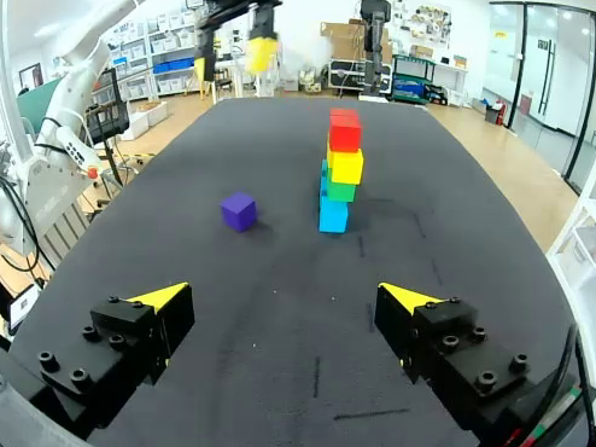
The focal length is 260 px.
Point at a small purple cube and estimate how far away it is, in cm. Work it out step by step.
Pixel: (239, 207)
Edge pixels: (232, 195), (248, 228)
Size in pixels = √((248 - 232)² + (228 - 195)²) = 37 px
True size ≈ 4.3 cm
Depth = focal length · true size / size in pixels = 260 · 4.3 / 37 = 30.2 cm
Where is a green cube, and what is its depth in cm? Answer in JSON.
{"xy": [338, 191], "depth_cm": 27.2}
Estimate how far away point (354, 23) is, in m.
3.233
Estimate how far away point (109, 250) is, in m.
0.261
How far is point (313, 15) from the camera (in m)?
3.419
